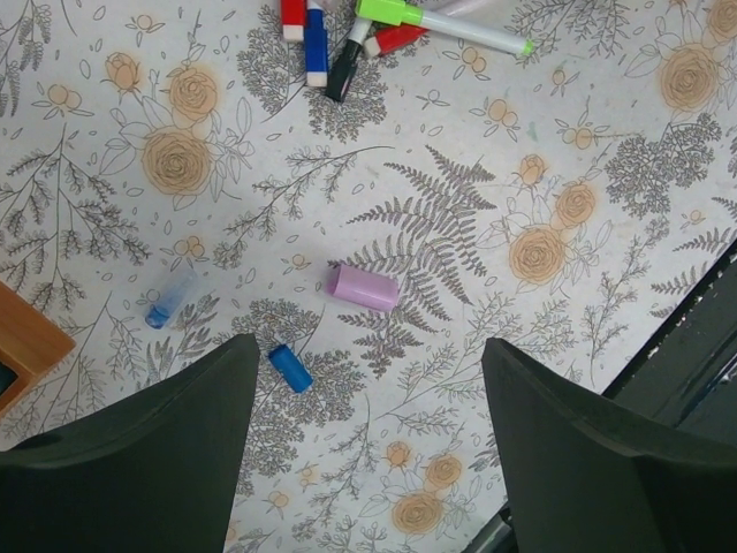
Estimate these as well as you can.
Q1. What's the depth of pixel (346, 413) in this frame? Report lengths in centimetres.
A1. 34.9 centimetres

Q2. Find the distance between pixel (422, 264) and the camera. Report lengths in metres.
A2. 0.327 metres

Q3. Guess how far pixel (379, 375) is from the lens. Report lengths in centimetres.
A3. 34.4 centimetres

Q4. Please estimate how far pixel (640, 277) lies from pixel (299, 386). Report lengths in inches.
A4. 9.8 inches

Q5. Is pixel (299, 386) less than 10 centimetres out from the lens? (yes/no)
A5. no

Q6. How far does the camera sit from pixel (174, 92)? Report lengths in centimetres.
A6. 28.7 centimetres

